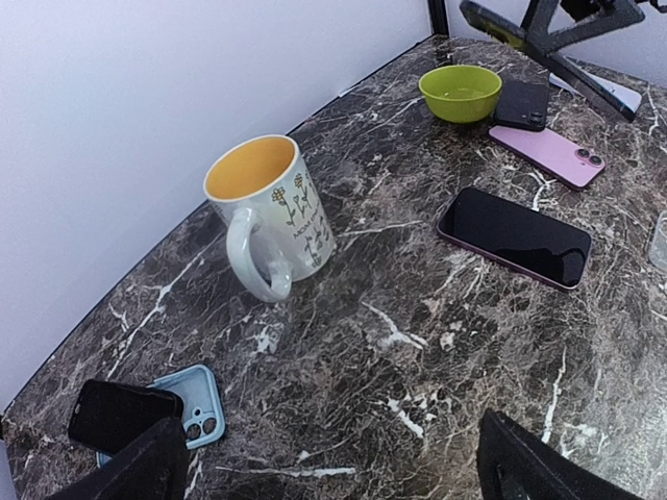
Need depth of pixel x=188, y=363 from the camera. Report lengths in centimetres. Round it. 32cm
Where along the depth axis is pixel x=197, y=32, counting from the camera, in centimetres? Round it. 40cm
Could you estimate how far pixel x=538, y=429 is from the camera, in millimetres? 201mm
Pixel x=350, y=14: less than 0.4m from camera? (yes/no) No
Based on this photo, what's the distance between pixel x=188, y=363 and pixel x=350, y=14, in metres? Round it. 0.61m
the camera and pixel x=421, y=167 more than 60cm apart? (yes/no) No
